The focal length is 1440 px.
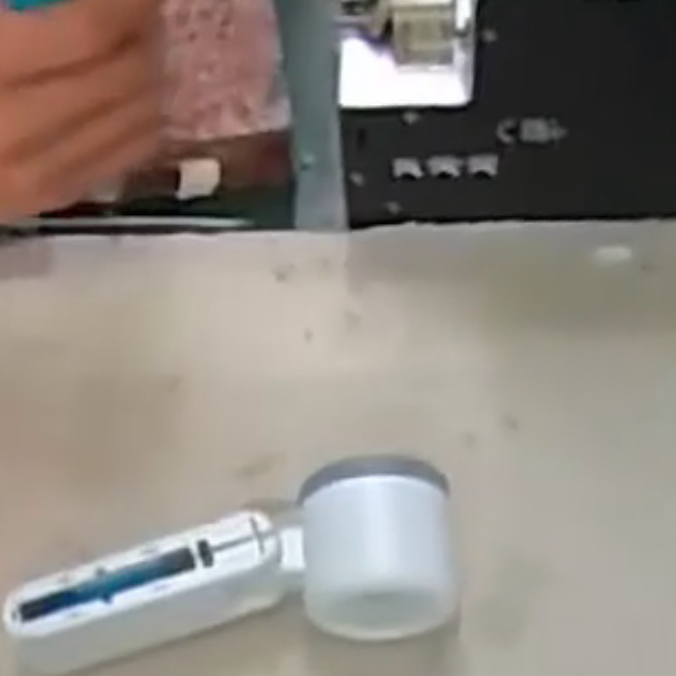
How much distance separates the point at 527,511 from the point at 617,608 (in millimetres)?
55

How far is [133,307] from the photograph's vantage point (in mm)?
632

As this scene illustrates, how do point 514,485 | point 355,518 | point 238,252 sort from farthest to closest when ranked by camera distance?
point 238,252 → point 514,485 → point 355,518

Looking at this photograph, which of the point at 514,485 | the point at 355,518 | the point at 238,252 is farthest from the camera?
the point at 238,252

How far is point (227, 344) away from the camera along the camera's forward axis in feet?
2.041

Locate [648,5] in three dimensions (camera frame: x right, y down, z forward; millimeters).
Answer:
(114, -122, 535)

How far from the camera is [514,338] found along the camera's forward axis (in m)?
0.626

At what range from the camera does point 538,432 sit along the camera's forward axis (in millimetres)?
604

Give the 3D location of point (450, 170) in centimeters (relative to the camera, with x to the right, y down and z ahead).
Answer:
(4.8, -7.2, 62.0)

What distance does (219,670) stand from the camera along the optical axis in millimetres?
547

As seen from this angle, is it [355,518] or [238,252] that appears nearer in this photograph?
[355,518]

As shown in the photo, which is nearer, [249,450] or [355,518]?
[355,518]

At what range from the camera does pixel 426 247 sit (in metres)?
0.650

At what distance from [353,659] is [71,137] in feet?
0.726

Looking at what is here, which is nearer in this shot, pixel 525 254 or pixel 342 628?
pixel 342 628

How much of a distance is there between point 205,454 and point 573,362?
16.1cm

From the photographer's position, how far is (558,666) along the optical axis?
21.41 inches

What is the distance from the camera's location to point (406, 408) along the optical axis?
0.608m

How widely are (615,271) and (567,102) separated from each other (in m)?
0.091

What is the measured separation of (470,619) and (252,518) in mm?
94

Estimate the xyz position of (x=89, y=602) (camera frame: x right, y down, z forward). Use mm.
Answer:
(-90, 96, 521)

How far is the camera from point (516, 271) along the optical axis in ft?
2.108

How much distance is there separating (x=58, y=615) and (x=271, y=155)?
0.768 ft
